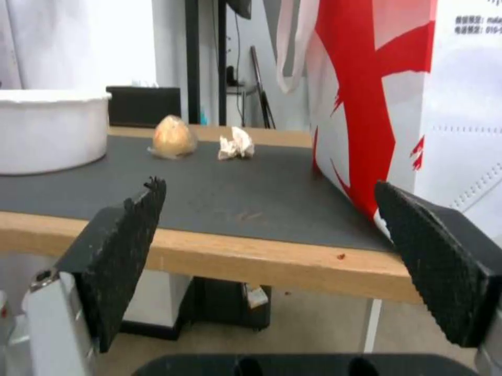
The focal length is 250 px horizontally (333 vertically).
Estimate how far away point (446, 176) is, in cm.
22.0
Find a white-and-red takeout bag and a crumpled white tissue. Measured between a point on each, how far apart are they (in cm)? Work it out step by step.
White-and-red takeout bag: pixel (398, 94), depth ≈ 22.4 cm
Crumpled white tissue: pixel (236, 143), depth ≈ 53.2 cm
Offset in the image plane ≈ 16.2 cm
Depth offset = 53.2 - 22.4 = 30.8 cm
Distance = √(offset in the image plane² + depth offset²) = √(16.2² + 30.8²) = 34.8 cm
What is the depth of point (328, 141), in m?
0.34
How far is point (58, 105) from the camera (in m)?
0.39
